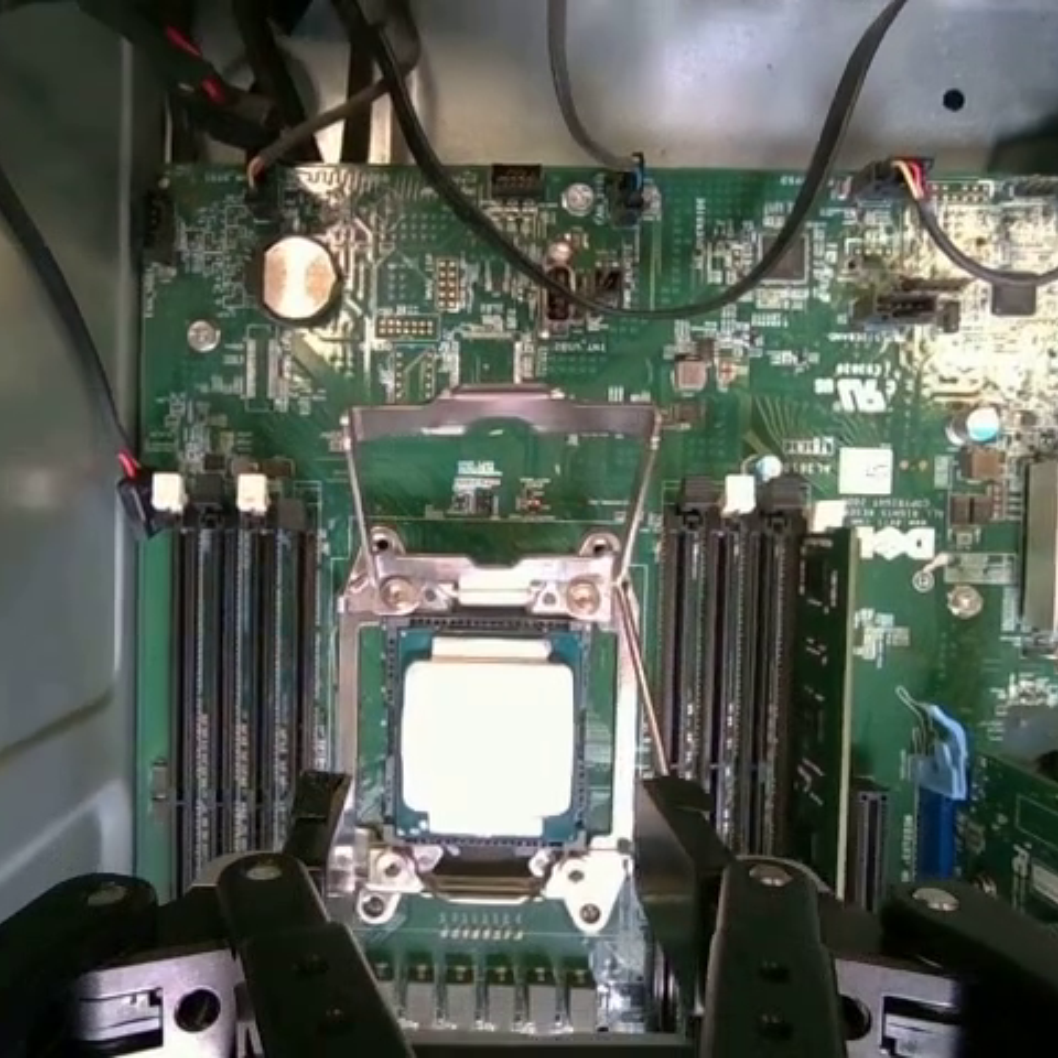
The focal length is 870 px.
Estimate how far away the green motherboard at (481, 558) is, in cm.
21.9
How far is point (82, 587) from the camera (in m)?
0.197
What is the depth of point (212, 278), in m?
0.220
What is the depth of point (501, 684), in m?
0.214
